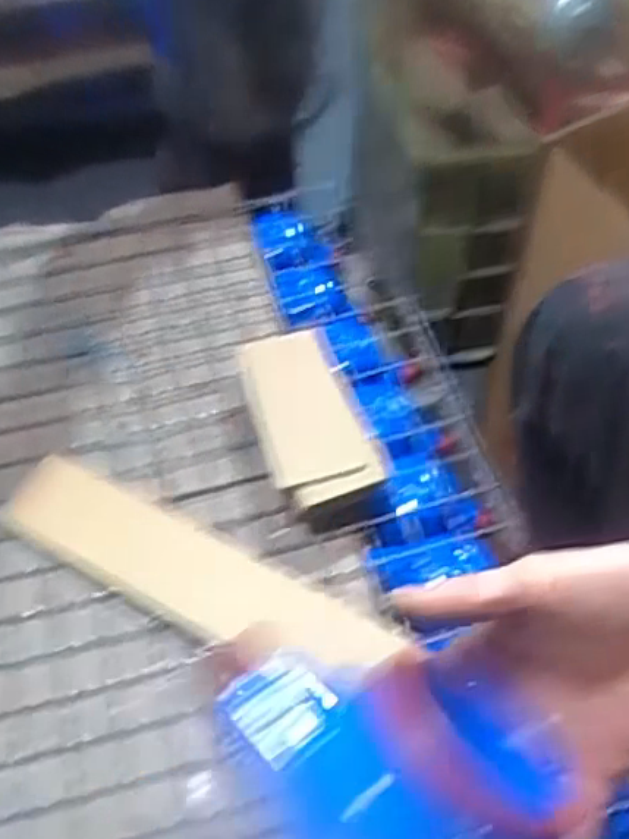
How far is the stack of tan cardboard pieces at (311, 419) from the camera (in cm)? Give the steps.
Endpoints: (277, 335), (335, 498)
Actual span: about 14.7 cm
Span in the image = sqrt((335 - 277)^2 + (498 - 335)^2) = 173 px
Focal length: about 860 px
Depth = focal length * actual span / span in the image = 860 * 14.7 / 173 = 73.1 cm
